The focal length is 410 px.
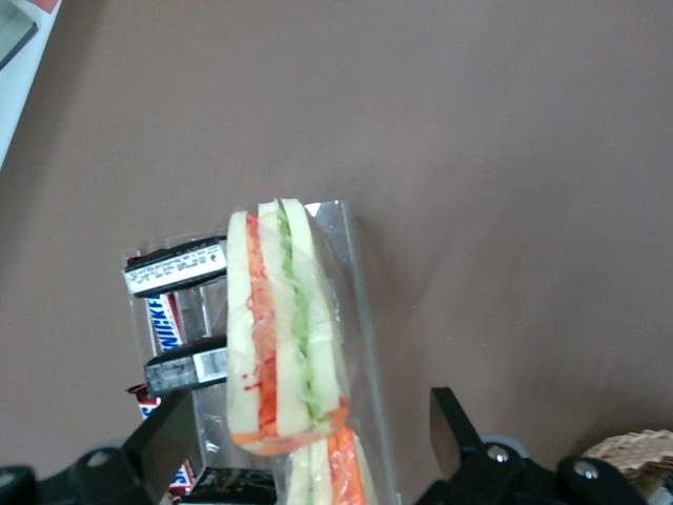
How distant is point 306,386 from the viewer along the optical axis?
0.170 m

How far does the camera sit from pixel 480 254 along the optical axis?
15.69 inches

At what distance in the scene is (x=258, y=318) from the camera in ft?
0.643

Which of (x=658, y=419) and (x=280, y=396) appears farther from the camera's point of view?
(x=658, y=419)

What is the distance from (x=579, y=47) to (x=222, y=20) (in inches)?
14.05

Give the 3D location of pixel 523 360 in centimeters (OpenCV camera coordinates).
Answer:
(17.9, 10.6, 39.7)

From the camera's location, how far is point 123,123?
43.3 centimetres

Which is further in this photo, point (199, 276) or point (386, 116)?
point (386, 116)

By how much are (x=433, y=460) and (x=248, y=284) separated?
0.310 meters

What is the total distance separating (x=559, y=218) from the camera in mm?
390

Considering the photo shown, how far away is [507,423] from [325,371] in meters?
0.307

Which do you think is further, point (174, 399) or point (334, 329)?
point (334, 329)

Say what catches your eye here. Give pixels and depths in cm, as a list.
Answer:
- twin [339, 476]: 24.3 cm

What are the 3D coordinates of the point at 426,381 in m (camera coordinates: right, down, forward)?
(0.086, 0.129, 0.408)

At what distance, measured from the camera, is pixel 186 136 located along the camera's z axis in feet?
1.398

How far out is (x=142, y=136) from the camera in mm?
431

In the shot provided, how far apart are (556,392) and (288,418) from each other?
337 millimetres

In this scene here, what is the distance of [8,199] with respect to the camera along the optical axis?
45.0 cm
